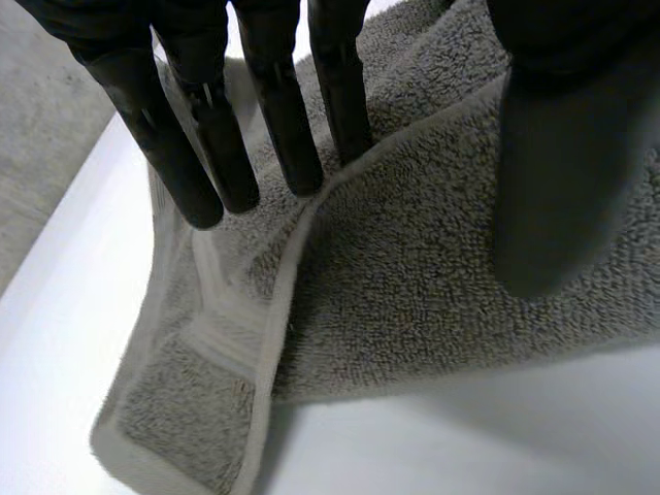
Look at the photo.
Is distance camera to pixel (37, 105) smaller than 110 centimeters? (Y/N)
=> Y
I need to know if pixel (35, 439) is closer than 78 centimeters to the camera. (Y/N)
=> Y
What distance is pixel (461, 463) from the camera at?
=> About 17.2 centimeters
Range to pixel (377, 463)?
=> About 19.1 centimeters
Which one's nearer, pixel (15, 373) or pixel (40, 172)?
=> Pixel (15, 373)
